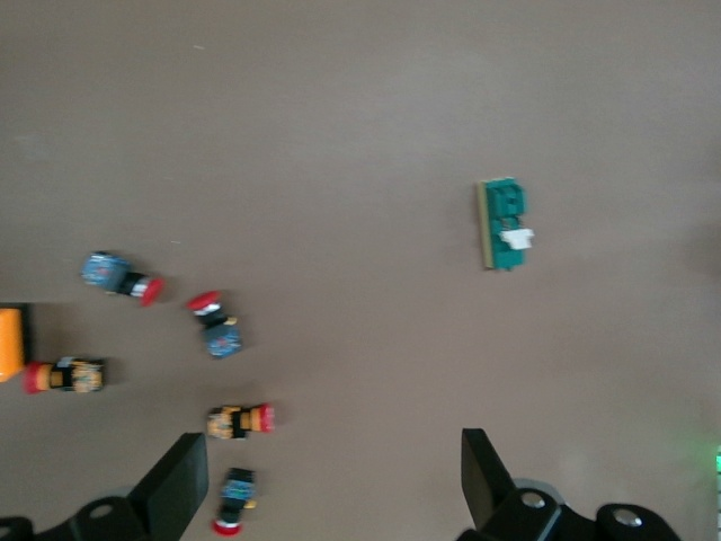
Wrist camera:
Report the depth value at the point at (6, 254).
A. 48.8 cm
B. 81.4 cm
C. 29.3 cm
A
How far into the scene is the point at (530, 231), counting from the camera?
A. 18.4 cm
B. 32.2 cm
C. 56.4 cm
C
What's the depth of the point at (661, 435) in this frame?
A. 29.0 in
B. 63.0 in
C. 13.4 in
A
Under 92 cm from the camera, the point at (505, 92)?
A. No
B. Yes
B
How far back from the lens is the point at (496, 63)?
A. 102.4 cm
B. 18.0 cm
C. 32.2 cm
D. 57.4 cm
D
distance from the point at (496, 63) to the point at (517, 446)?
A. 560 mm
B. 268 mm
A
